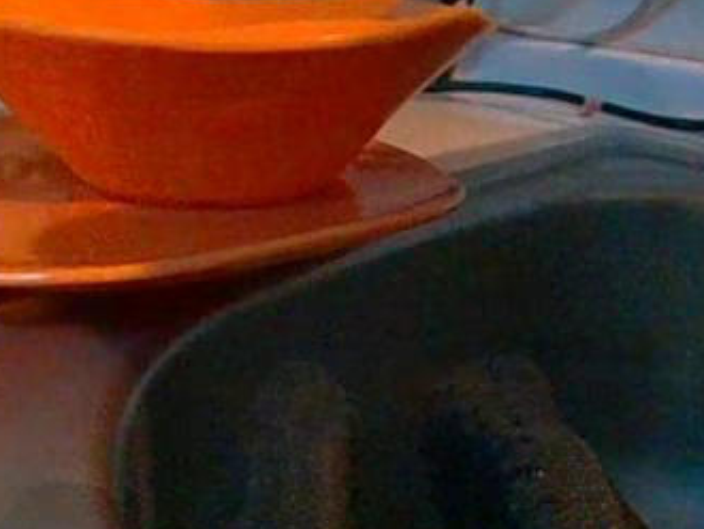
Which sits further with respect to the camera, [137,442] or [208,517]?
[137,442]

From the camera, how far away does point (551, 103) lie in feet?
1.680

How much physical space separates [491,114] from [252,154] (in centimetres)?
29.4

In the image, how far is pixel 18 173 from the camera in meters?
0.288

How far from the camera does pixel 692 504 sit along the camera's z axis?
39.5cm

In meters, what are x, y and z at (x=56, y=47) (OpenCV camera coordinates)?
(-0.070, -0.051, 0.205)

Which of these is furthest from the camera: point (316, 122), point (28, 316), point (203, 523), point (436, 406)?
point (316, 122)

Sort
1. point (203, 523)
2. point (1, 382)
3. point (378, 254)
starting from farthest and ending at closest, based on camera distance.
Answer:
point (378, 254) → point (1, 382) → point (203, 523)

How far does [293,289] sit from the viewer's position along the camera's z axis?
257 millimetres

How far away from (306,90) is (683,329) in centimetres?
24.4

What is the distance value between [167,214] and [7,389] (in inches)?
3.34

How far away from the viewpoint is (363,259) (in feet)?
0.912

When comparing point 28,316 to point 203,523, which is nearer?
point 203,523

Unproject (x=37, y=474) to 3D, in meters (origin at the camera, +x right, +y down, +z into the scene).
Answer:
(-0.056, 0.038, 0.149)

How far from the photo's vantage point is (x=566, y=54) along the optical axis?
0.529 m

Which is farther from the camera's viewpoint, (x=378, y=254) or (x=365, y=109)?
(x=378, y=254)

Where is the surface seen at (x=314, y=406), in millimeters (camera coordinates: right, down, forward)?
(-4, 15, 88)

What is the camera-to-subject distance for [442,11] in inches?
9.03

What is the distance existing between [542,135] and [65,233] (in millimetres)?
293

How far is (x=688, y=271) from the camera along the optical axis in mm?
384

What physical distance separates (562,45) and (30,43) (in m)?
0.393

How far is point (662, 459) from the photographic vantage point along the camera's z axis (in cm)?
40.1

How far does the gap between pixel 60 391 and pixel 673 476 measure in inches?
12.48
